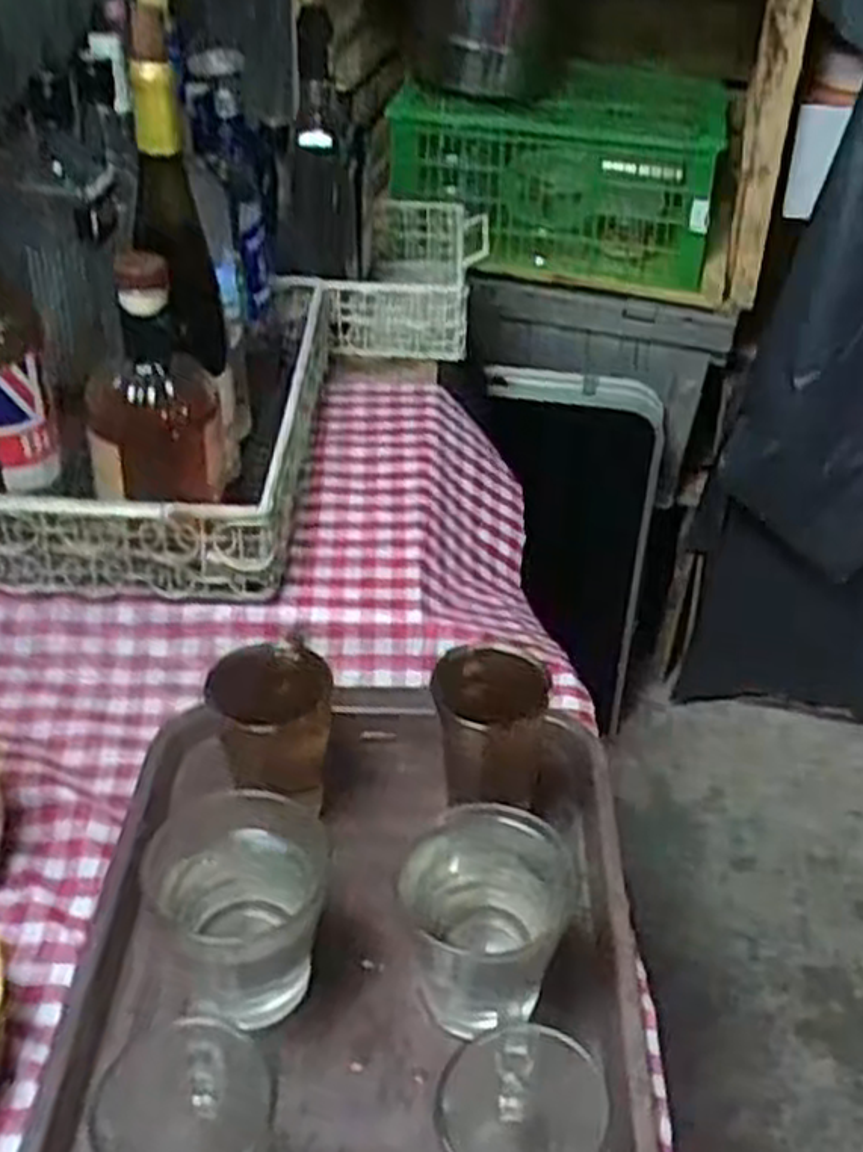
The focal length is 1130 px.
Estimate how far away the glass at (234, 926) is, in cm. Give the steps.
Opposite edges: (237, 790), (239, 1028)
True span: about 12.9 cm
Span in the image = sqrt((239 - 237)^2 + (1028 - 790)^2) = 238 px
Distance = focal length * true span / span in the image = 1130 * 12.9 / 238 = 61.2 cm
